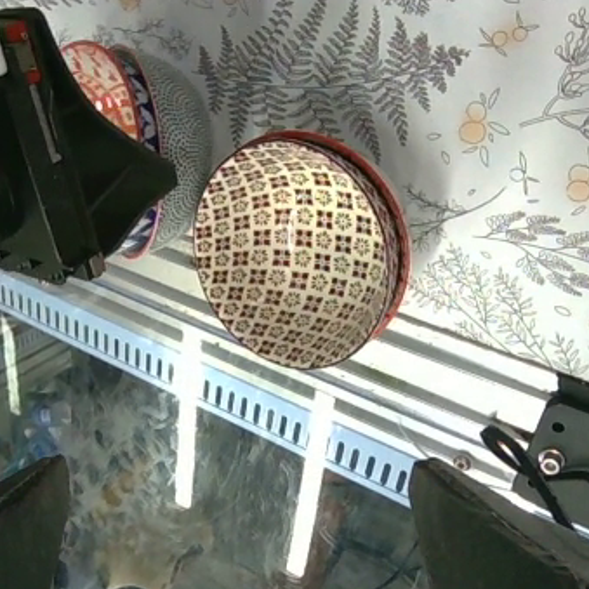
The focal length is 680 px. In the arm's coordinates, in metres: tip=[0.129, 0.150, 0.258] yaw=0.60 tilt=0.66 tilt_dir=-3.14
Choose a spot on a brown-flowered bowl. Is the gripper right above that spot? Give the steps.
Brown-flowered bowl: pixel (296, 256)
Going straight down, the gripper lands at: (517, 164)
Offset right in the picture ≈ -0.077 m
Offset up in the picture ≈ -0.037 m
Picture right, in the arm's axes = (cos(yaw), sin(yaw)) = (cos(0.60), sin(0.60)) = (0.825, 0.565)
Picture up, in the arm's axes = (-sin(yaw), cos(yaw)) = (-0.565, 0.825)
Move = offset right × picture right + offset up × picture up = -0.077 × (0.825, 0.565) + (-0.037) × (-0.565, 0.825) = (-0.043, -0.074) m
New position = tip + move = (0.129, 0.150) + (-0.043, -0.074) = (0.086, 0.076) m
Distance to move = √((-0.043)² + (-0.074)²) = 0.086 m
Lined up (within 0.02 m)? 0.086 ≥ 0.02, so no
